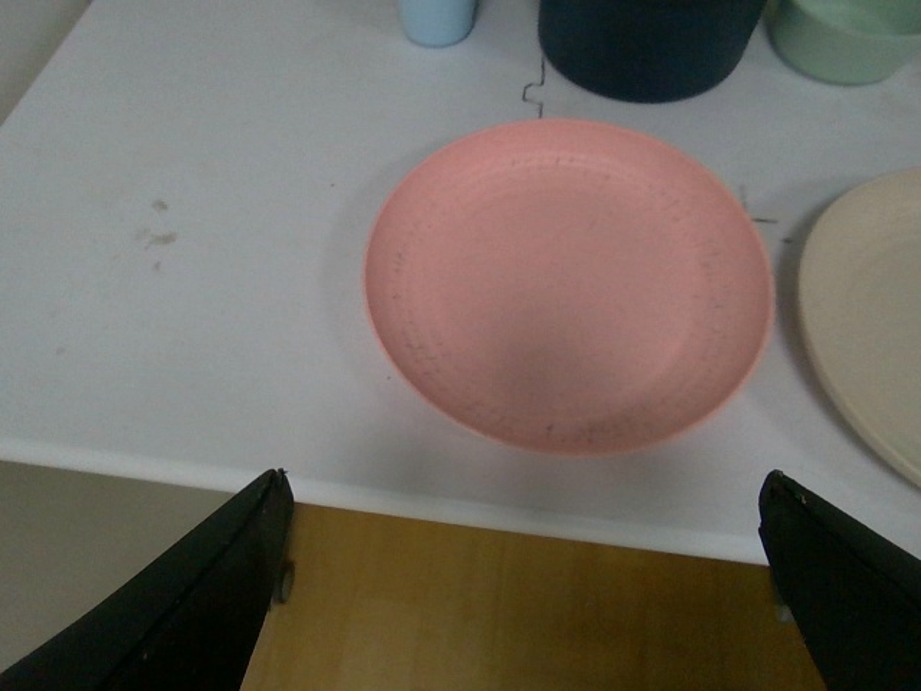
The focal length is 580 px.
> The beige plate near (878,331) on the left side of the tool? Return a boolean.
false
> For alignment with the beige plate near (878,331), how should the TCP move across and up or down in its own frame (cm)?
right: 22.4 and down: 7.8
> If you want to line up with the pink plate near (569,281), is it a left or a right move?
right
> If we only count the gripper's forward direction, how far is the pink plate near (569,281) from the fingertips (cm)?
24.4
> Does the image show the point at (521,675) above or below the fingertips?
below
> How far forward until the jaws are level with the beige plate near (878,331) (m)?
0.202
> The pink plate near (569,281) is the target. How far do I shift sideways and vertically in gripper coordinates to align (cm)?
right: 5.7 and down: 6.6
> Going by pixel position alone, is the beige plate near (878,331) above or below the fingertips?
above
